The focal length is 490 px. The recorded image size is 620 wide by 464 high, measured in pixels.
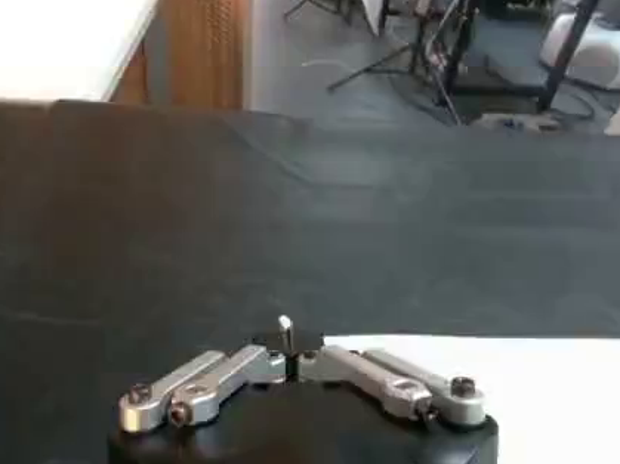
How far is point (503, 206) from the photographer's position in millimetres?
334

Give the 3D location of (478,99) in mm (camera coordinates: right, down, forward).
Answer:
(770, -611, 2314)

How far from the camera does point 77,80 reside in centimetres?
40.8

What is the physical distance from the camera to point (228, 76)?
83.1 cm

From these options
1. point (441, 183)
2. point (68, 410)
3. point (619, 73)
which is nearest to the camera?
point (68, 410)

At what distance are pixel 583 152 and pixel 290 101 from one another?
6.332ft

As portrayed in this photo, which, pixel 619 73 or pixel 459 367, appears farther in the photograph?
pixel 619 73

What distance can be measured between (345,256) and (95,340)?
0.139 metres

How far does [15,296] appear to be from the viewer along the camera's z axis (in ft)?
0.746

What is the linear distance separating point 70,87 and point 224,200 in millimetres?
207

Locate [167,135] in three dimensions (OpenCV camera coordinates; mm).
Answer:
(-105, -71, 349)

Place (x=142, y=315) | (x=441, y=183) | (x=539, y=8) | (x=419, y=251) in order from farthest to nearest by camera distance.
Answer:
(x=539, y=8) > (x=441, y=183) > (x=419, y=251) > (x=142, y=315)

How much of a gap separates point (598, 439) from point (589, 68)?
9.574ft

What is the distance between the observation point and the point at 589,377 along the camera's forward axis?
0.240 metres

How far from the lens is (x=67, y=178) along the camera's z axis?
299 mm

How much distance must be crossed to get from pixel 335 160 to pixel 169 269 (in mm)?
151

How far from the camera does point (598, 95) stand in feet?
8.364

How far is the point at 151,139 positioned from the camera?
1.121 feet

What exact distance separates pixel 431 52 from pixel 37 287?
234.5 centimetres

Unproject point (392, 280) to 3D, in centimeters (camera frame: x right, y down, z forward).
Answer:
(4.4, 2.6, 27.1)

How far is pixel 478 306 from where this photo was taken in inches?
10.39

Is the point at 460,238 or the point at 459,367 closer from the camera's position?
the point at 459,367
